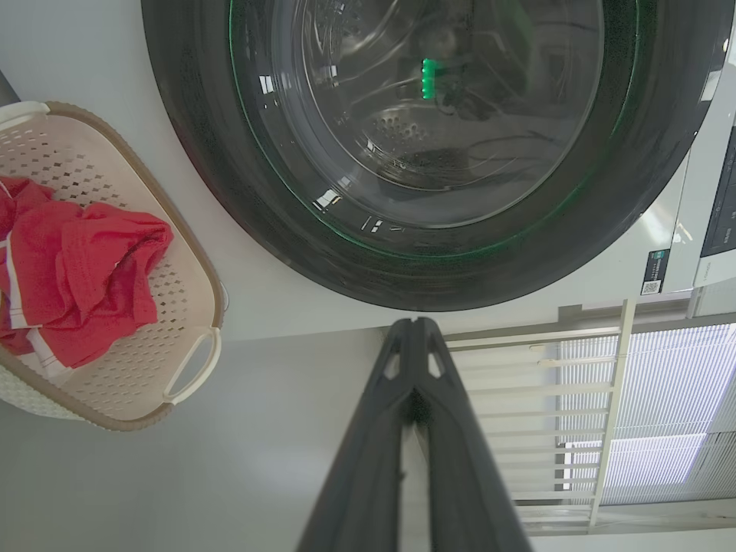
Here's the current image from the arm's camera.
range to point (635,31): 28.1 centimeters
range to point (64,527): 44.7 centimeters
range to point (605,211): 35.2 centimeters
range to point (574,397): 175.6 centimeters
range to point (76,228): 37.7 centimeters
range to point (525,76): 35.0 centimeters
